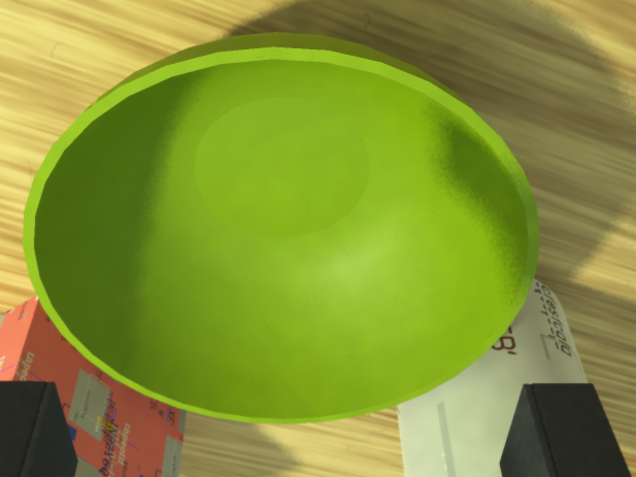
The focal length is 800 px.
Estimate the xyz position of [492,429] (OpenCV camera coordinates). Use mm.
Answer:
(52, 57, 241)

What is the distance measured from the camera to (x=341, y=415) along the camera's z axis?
268 mm

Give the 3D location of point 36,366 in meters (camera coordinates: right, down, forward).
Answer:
(-0.100, 0.045, 0.280)

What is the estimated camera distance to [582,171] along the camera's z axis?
267mm

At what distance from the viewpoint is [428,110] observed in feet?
0.739

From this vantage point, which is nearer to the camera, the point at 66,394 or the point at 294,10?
the point at 294,10

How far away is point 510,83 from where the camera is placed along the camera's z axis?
0.244 meters

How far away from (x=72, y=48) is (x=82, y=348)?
90 millimetres

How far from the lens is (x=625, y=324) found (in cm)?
31.7

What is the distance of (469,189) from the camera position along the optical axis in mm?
239

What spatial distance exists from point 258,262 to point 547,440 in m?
0.174

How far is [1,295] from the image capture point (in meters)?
0.299

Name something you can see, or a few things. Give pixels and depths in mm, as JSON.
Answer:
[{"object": "box", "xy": [92, 402], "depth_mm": 298}, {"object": "bowl", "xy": [280, 231], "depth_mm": 276}]

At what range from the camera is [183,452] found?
37.2 cm

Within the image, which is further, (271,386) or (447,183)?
(271,386)

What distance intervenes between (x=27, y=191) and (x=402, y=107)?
0.129m

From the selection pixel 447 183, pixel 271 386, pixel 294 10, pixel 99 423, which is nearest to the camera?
pixel 294 10

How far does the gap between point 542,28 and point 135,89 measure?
12.0 cm
